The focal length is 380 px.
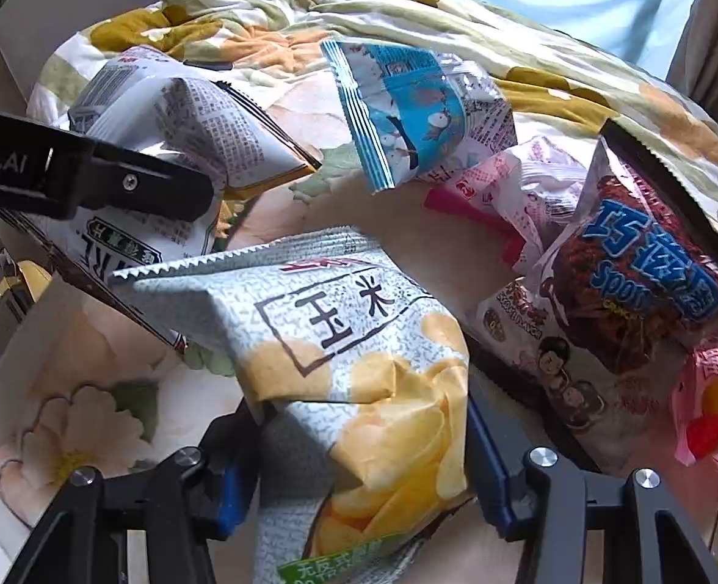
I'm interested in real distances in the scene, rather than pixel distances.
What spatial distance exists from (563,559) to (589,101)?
813 mm

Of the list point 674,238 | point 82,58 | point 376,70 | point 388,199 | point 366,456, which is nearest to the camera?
point 366,456

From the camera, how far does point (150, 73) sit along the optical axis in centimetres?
9.9

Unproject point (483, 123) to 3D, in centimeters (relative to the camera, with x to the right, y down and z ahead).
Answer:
(6.6, -8.9, 17.6)

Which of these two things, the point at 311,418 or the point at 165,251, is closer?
the point at 311,418

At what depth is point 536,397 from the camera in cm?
14.8

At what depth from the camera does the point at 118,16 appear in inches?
23.77

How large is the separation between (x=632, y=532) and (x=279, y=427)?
80 mm

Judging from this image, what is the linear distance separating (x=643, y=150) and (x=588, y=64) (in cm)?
84.2

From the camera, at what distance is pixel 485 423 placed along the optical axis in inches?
3.30

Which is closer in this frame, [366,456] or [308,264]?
[366,456]

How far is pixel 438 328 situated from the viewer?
9.9cm

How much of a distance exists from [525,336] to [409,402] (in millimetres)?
76

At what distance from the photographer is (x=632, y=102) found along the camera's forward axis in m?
0.58

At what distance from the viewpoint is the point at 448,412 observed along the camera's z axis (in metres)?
0.08

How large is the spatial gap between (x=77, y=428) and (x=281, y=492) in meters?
0.15

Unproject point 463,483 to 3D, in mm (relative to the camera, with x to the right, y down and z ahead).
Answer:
(25, 46, 80)

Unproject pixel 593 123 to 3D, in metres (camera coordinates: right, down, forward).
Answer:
(0.435, -0.313, 0.547)

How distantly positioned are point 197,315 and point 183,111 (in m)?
0.07

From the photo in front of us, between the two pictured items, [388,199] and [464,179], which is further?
[388,199]

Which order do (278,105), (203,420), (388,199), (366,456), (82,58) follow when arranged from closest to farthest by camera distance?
(366,456)
(203,420)
(388,199)
(278,105)
(82,58)

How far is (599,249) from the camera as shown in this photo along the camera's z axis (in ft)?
0.38

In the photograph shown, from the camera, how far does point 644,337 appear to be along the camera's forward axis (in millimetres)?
106
